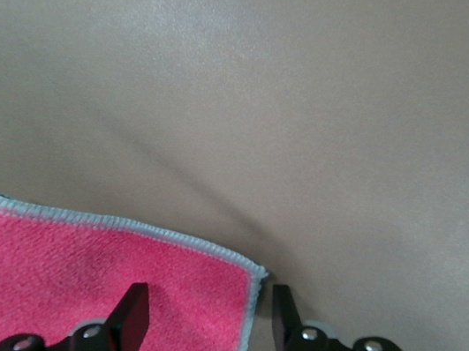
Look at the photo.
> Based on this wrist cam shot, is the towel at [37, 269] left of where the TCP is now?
Yes.
